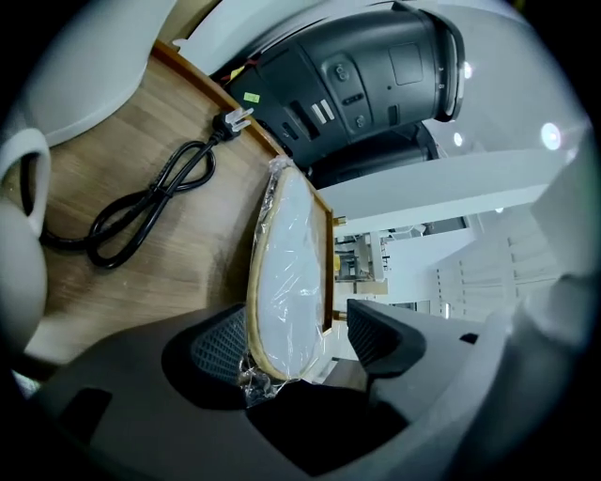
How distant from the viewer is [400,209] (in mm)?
532

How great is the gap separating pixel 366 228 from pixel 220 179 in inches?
29.46

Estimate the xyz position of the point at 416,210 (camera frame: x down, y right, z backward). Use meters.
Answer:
(-0.113, 0.521, -0.518)

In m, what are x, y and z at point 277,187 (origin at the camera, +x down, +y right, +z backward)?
(-0.058, -0.025, -0.160)

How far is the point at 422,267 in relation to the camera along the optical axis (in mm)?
3530

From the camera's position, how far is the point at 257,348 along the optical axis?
0.340 feet

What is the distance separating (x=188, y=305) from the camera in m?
0.093

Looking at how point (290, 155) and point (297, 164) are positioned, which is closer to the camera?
point (290, 155)

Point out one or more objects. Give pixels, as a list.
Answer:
- slippers (292,273)

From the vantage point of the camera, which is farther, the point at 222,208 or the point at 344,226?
the point at 344,226

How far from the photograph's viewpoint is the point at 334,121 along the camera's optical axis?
512 mm

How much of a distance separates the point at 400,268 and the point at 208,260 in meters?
5.139

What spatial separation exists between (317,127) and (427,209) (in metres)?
0.611

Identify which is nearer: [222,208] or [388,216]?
[222,208]

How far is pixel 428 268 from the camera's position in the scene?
3409mm

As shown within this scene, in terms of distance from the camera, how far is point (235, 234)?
0.141 metres

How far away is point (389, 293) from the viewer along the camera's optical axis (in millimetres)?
3952

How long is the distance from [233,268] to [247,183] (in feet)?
0.327
